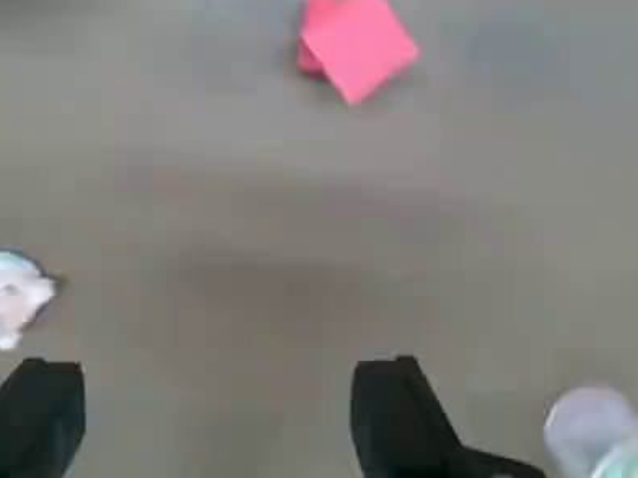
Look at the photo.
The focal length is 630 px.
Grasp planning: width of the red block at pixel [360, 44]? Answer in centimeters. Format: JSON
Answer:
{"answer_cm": 6.2}
